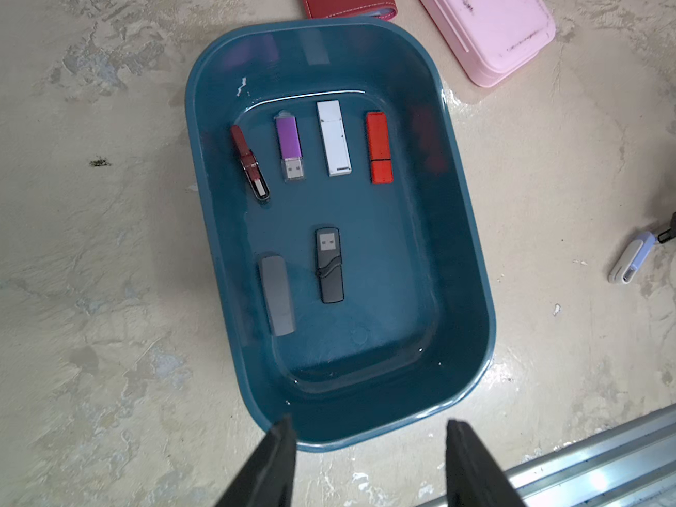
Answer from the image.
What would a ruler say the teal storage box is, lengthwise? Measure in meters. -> 0.243
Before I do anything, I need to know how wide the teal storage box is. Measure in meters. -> 0.164
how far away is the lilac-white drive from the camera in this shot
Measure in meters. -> 0.327
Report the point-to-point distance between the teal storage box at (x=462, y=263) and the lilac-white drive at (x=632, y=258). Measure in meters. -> 0.196
